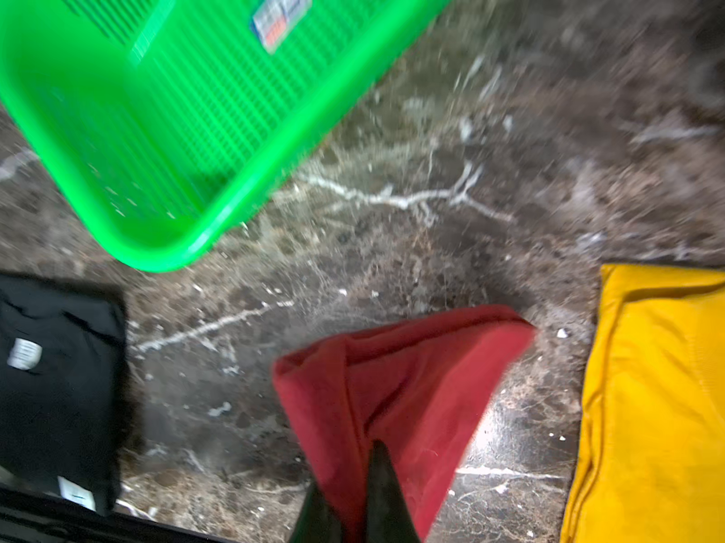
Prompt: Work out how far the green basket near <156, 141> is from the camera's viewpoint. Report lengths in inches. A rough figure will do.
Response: 12 inches

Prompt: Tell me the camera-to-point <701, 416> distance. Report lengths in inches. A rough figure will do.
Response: 9 inches

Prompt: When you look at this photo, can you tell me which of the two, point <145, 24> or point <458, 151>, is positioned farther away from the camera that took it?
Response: point <145, 24>

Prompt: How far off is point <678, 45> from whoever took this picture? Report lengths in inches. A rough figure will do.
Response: 9 inches

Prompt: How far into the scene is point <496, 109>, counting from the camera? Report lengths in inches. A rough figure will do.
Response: 10 inches

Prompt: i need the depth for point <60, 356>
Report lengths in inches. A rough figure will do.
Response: 13 inches

